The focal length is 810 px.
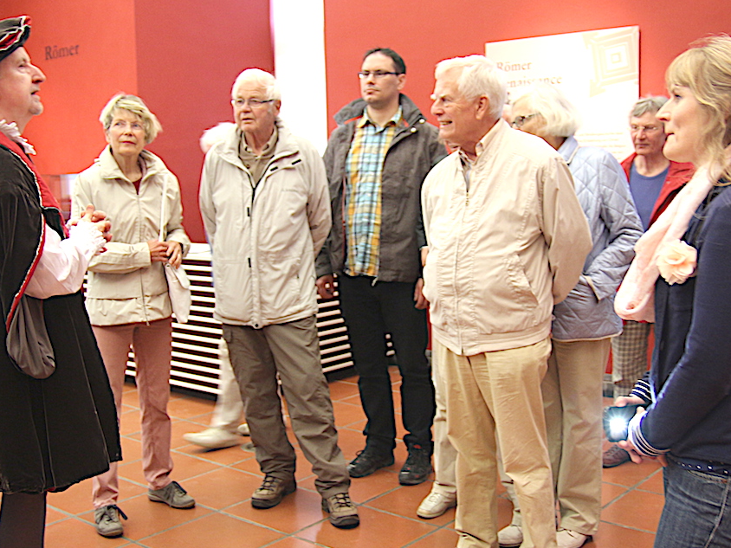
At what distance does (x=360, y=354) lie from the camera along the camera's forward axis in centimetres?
423

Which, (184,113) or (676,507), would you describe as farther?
(184,113)

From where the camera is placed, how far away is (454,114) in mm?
2870

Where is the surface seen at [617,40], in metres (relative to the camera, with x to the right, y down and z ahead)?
(1.70, -1.58, 5.43)

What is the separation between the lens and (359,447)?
4670 mm

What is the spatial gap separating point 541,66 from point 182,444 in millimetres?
3569

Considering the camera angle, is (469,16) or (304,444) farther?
(469,16)

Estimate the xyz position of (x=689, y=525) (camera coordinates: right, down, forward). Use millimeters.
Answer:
(667, 518, 1635)

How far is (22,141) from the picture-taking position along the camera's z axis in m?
2.55

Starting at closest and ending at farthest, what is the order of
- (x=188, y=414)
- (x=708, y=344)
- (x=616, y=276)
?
(x=708, y=344) < (x=616, y=276) < (x=188, y=414)

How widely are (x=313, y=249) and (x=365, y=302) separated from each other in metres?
0.48

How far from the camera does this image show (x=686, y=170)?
12.0 ft

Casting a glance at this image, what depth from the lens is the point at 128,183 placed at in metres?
3.67

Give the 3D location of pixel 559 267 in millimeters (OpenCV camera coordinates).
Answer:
(686, -24, 2852)

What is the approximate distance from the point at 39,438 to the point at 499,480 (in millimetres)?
2238

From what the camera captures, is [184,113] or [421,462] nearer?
[421,462]

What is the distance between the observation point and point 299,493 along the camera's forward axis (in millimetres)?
3987

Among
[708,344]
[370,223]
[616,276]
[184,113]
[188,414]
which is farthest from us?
[184,113]

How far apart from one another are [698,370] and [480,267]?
1.23 m

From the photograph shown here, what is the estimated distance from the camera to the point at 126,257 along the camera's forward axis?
11.7 feet

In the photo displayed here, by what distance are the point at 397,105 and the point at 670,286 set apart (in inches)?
104

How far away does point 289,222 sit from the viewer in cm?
358

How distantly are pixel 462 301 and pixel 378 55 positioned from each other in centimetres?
172
